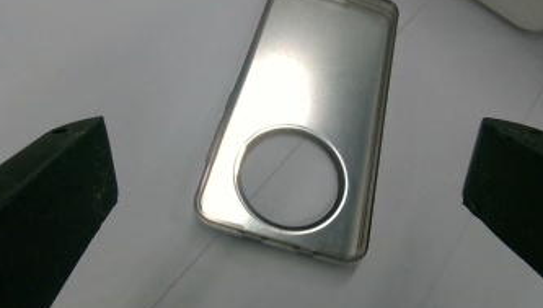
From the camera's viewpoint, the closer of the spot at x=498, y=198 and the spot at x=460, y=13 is the spot at x=498, y=198.
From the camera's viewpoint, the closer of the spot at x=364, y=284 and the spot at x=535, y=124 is the spot at x=364, y=284.
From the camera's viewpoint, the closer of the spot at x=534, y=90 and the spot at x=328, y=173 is the spot at x=328, y=173.
